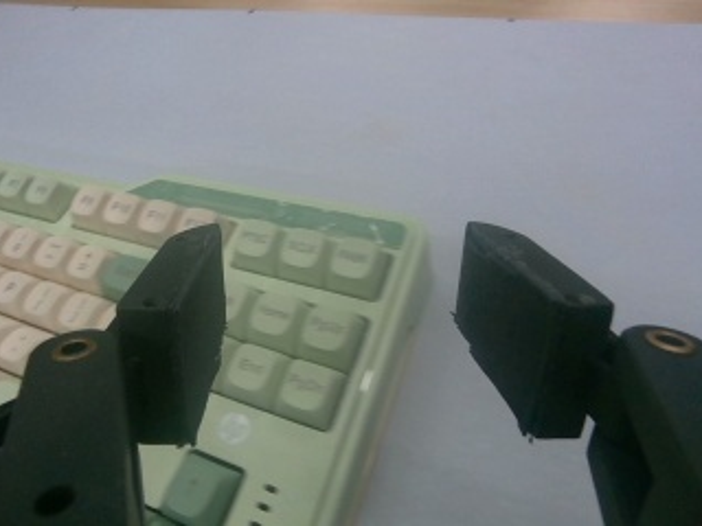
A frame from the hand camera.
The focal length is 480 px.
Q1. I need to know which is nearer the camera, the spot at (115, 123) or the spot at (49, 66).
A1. the spot at (115, 123)

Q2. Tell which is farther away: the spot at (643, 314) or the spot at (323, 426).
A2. the spot at (643, 314)

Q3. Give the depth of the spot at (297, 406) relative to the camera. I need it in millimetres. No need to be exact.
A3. 139 mm

